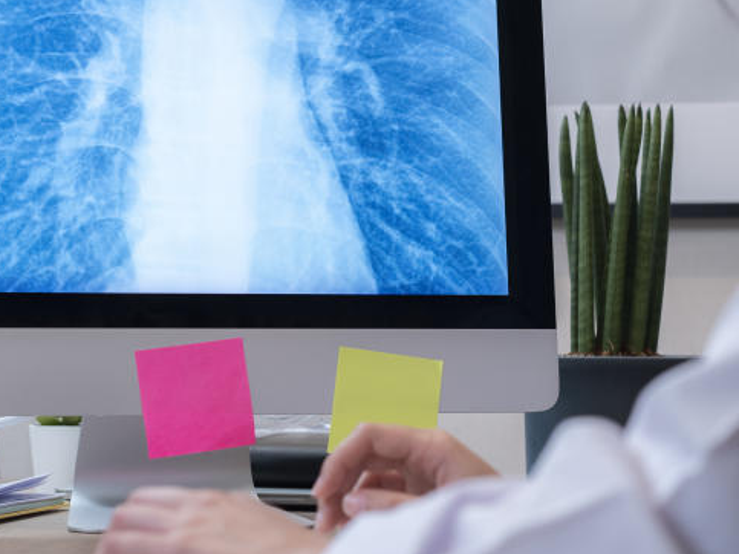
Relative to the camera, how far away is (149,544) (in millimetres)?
602

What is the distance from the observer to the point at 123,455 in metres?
0.99

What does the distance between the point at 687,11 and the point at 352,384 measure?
95 centimetres

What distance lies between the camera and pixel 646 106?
1654mm

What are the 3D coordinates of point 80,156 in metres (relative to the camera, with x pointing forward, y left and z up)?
(0.95, 0.22, 0.09)

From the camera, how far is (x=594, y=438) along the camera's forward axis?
0.46m

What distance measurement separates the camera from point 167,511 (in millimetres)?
625

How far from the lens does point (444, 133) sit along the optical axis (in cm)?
100

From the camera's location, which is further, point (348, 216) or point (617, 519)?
point (348, 216)

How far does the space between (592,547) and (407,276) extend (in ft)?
1.85

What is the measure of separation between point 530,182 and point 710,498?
62 centimetres

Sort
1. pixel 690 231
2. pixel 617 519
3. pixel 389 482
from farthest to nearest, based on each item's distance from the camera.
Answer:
pixel 690 231
pixel 389 482
pixel 617 519

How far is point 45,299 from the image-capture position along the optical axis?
934 mm

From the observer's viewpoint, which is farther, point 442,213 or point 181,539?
point 442,213

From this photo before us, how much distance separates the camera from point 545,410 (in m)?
1.06

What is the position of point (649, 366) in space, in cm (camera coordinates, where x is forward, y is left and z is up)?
(103, -24, -8)

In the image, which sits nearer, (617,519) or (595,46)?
(617,519)

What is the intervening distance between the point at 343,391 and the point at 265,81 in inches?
10.0

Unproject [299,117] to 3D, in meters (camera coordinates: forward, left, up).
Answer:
(0.98, 0.06, 0.13)

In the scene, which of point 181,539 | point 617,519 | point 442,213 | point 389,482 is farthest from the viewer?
point 442,213

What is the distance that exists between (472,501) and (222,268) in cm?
50

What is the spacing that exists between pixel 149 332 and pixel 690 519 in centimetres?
59

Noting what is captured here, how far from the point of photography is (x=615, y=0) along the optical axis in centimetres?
166
